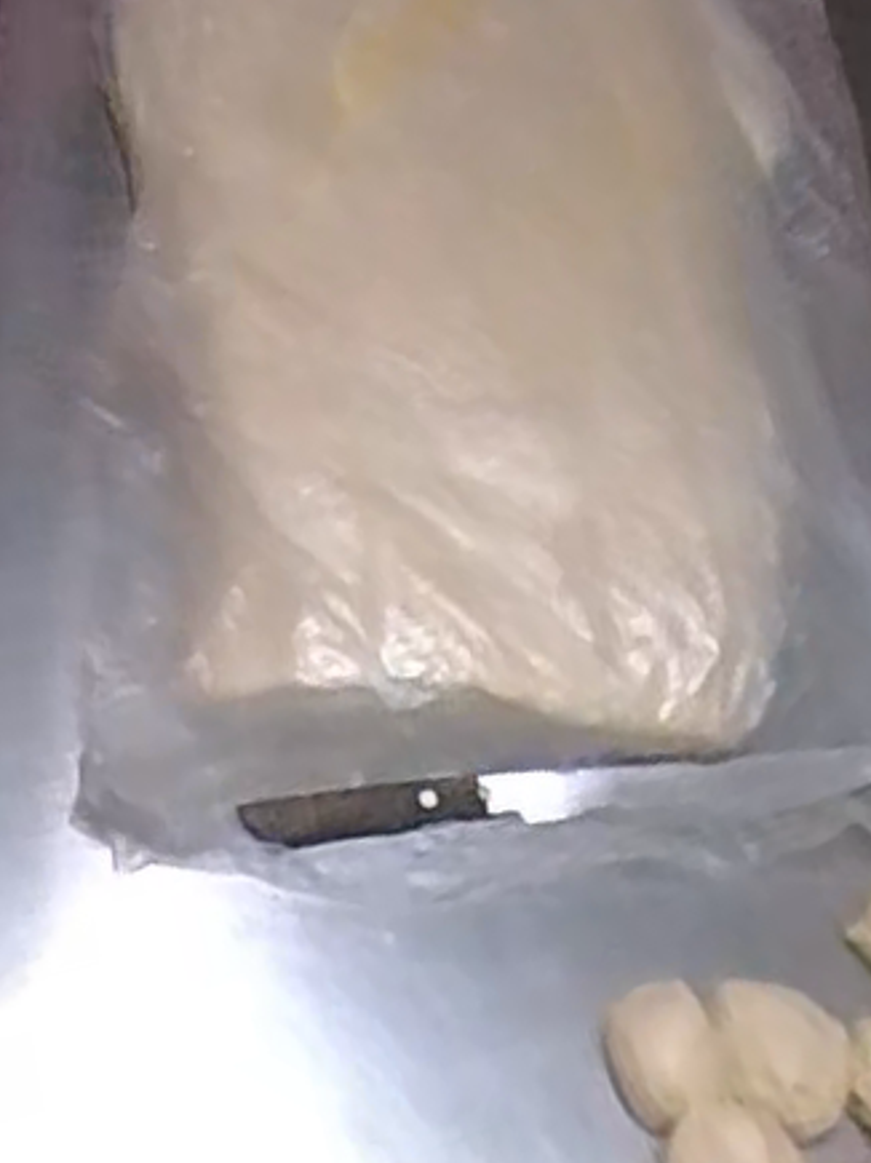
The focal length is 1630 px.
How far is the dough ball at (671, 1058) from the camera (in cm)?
57.5
